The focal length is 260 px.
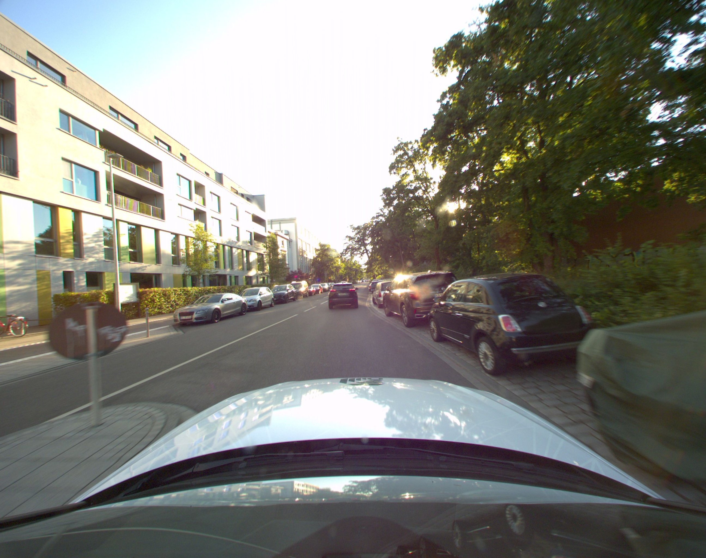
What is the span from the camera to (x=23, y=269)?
13616mm

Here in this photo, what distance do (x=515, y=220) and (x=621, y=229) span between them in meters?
22.4

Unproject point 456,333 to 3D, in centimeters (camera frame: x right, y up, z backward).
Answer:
(187, -105, -503)

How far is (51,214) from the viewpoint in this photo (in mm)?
15198

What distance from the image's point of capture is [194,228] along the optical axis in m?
23.2

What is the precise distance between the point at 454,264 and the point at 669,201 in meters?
16.5

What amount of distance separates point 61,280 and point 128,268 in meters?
4.36

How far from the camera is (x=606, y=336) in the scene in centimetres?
208

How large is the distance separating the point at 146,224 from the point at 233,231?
45.6 feet

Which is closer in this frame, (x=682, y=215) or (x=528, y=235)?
(x=528, y=235)

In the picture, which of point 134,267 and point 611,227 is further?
point 611,227

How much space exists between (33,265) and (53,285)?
1.37 meters

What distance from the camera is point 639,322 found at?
2025mm

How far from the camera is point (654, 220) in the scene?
2047 centimetres

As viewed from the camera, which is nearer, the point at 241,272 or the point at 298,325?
the point at 298,325

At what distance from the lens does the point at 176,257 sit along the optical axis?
24901mm

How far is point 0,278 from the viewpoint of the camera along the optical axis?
12.7 m

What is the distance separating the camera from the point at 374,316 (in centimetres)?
1184

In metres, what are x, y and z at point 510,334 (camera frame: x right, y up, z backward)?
(2.18, -0.81, -3.76)

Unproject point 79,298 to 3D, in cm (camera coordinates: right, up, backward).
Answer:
(-1450, -109, -1375)

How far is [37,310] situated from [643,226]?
41.2m

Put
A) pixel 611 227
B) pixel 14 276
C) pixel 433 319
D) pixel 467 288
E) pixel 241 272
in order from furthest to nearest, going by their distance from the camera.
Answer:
pixel 241 272, pixel 611 227, pixel 14 276, pixel 433 319, pixel 467 288

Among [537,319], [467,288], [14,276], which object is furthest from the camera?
[14,276]
